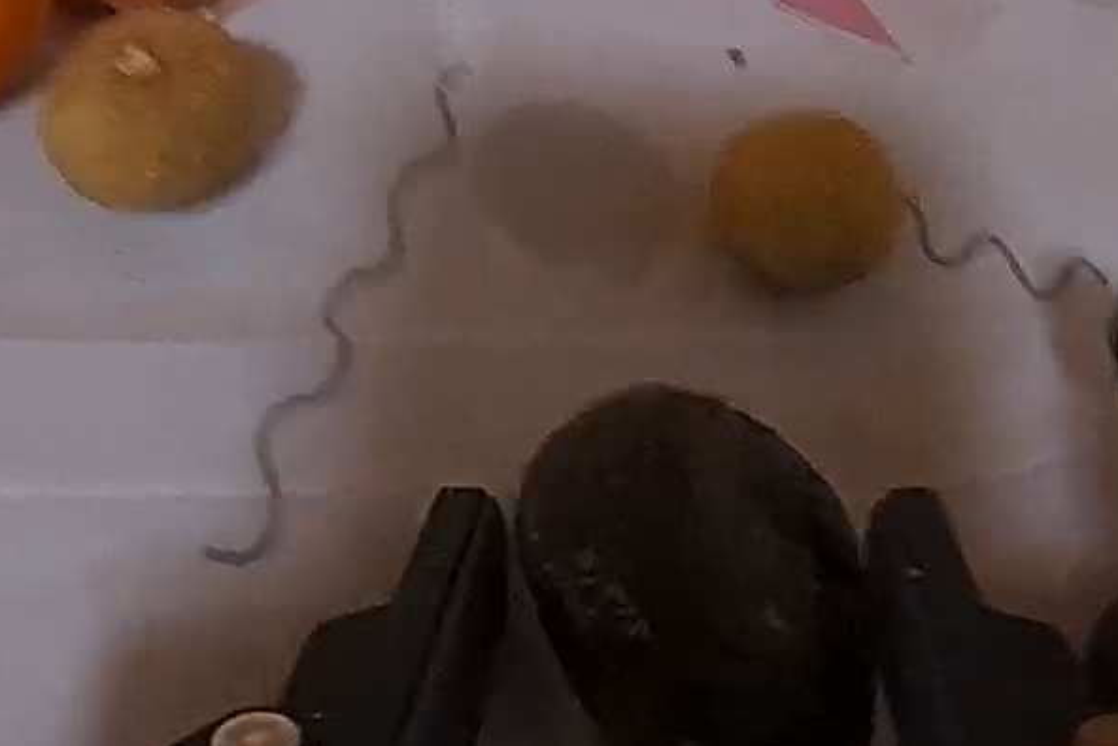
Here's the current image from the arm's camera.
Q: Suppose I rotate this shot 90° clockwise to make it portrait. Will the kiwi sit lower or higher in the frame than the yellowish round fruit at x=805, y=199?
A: Higher
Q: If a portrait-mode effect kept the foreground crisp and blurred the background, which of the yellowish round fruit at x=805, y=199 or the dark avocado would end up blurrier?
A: The yellowish round fruit
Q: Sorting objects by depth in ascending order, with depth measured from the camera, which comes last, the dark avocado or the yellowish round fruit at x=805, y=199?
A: The yellowish round fruit
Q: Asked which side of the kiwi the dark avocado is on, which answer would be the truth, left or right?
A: Right
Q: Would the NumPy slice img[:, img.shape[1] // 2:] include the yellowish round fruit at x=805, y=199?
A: Yes
